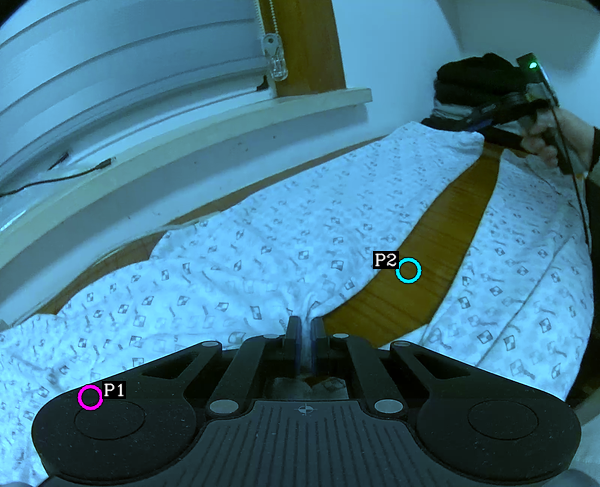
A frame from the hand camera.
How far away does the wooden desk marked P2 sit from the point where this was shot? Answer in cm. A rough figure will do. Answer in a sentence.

The camera is 22 centimetres from the wooden desk marked P2.

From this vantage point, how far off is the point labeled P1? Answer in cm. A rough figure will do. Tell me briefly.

Roughly 5 centimetres from the viewpoint.

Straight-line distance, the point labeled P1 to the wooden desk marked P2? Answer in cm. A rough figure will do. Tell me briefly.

Just about 22 centimetres.

